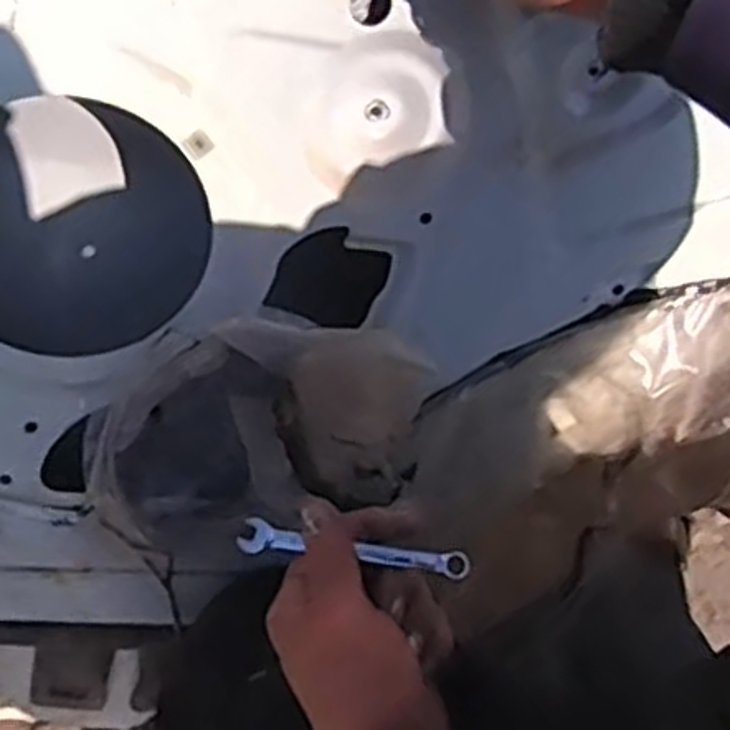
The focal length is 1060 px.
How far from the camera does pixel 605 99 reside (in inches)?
22.25

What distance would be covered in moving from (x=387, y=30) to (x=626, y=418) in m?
0.29

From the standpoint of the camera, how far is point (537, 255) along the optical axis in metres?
0.59

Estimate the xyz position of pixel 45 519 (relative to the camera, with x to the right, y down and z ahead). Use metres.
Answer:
(-0.189, 0.091, 0.617)

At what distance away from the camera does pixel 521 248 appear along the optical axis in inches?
23.20

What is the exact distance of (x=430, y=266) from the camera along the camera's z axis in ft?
1.89

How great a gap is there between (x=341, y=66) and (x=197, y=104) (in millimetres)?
74

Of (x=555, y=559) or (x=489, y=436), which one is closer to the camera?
(x=489, y=436)

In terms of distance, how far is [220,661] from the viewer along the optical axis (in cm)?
64.6

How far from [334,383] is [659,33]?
0.25m

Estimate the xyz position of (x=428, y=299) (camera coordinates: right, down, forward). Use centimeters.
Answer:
(3.5, -3.6, 57.9)

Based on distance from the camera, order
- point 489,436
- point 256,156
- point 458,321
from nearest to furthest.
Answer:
1. point 256,156
2. point 458,321
3. point 489,436

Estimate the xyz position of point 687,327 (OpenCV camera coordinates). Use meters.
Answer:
(0.191, -0.022, 0.634)

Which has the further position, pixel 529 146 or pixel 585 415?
pixel 585 415

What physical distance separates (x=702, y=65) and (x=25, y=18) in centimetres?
28.5

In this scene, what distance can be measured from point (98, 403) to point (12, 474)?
7.8 cm

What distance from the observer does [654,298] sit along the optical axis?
0.62 meters

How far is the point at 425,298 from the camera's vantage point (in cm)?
57.8

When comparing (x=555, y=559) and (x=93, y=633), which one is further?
(x=555, y=559)

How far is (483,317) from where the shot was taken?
598 mm

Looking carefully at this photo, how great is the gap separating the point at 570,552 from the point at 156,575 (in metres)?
0.37

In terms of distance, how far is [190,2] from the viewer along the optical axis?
475 millimetres

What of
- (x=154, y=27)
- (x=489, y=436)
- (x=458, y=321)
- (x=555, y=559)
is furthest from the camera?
(x=555, y=559)
